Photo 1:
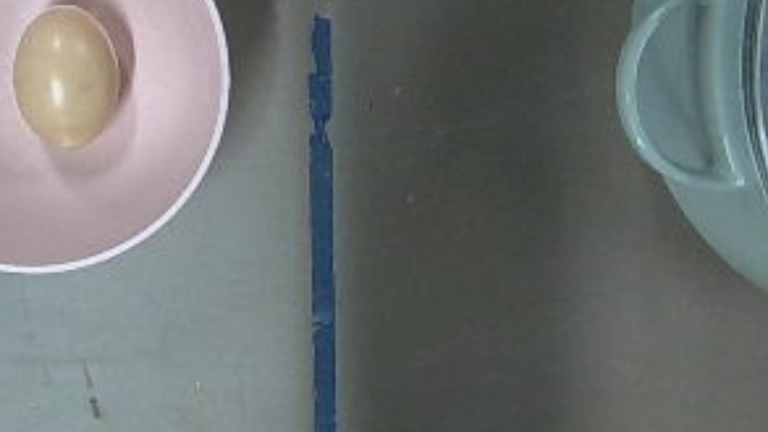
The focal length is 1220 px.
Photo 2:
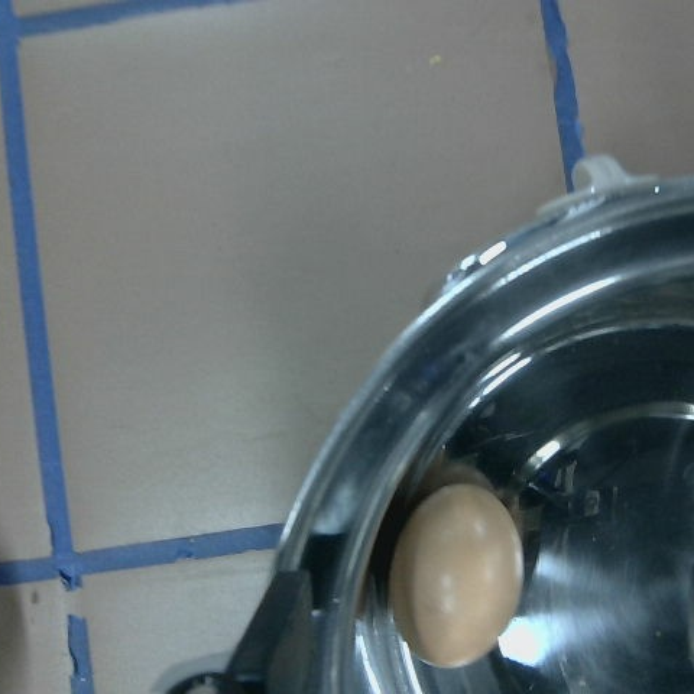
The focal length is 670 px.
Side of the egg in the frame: right.
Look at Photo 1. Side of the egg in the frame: left.
